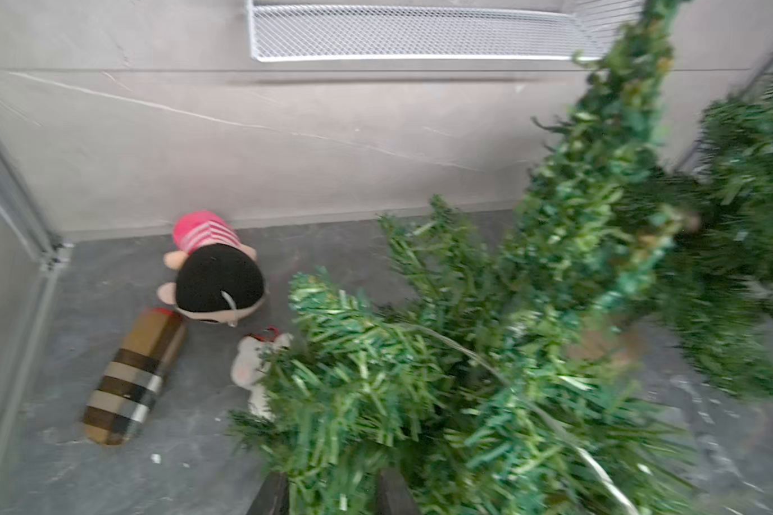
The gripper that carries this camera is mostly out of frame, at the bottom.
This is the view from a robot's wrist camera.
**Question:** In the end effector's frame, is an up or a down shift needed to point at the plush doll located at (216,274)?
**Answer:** down

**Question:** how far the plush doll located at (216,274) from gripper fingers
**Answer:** around 395 mm

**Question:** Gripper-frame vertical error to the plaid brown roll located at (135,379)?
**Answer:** down: 197 mm

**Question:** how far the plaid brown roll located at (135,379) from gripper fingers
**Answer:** around 402 mm

